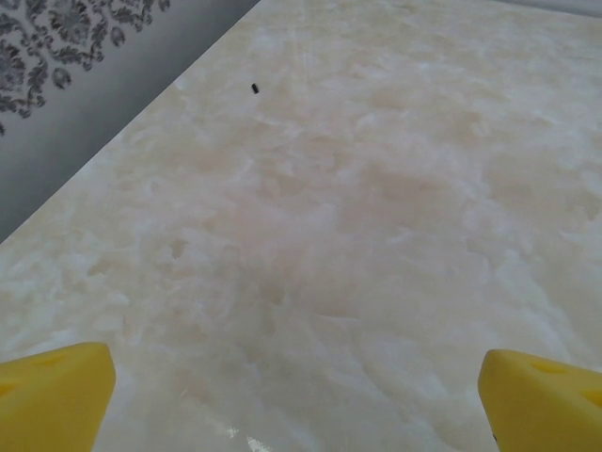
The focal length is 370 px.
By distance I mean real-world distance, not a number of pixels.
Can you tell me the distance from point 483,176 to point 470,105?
0.239 feet

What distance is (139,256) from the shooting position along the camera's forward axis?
0.233 metres

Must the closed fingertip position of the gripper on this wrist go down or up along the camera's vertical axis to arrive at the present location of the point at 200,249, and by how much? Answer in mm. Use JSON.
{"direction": "up", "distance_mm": 22}

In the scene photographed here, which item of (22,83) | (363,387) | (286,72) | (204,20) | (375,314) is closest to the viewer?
(363,387)

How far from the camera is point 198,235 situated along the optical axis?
23.9 cm

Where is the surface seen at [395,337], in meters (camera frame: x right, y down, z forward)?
(0.053, 0.057, 0.195)

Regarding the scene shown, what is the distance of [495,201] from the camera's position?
0.238m

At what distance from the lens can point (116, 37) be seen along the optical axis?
11.45 inches

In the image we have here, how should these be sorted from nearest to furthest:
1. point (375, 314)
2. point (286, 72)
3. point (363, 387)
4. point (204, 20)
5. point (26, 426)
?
point (26, 426) < point (363, 387) < point (375, 314) < point (286, 72) < point (204, 20)

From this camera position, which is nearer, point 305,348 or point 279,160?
point 305,348

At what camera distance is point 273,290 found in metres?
0.214

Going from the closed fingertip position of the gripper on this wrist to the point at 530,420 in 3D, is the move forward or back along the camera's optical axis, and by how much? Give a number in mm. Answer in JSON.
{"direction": "back", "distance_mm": 19}

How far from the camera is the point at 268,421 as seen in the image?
0.176 metres

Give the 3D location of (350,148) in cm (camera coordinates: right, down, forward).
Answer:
(4.1, -6.0, 27.3)

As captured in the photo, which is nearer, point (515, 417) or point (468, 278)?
point (515, 417)

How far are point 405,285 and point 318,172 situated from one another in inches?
3.93

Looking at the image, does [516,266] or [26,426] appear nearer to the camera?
[26,426]

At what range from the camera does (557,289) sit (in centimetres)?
20.4

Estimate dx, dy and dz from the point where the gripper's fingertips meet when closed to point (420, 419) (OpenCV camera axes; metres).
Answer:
(0.059, 0.055, 0.079)

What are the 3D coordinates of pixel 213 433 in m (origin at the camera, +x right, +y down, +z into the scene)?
(-0.039, 0.097, 0.175)

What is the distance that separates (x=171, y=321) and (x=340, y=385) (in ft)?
0.324

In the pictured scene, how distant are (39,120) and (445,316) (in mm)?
298

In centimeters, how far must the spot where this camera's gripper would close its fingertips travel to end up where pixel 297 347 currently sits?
10.5

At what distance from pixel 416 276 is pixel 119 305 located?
0.173 m

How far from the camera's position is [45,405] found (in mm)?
70

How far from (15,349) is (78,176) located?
0.127 m

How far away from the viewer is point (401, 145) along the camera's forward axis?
27.1 centimetres
